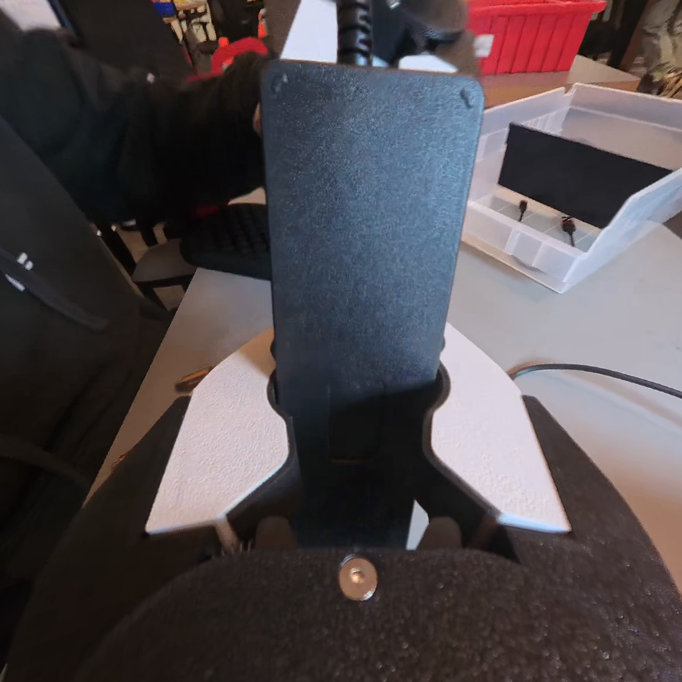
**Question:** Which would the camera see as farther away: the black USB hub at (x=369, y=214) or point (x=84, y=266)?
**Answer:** point (x=84, y=266)

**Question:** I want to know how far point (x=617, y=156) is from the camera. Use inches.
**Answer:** roughly 12.8 inches

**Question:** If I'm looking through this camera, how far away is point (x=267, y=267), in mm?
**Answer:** roughly 346 millimetres

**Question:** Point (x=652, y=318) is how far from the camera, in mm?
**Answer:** roughly 278 millimetres

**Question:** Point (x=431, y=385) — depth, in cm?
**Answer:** roughly 9.1 centimetres

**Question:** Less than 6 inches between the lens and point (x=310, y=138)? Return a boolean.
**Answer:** true

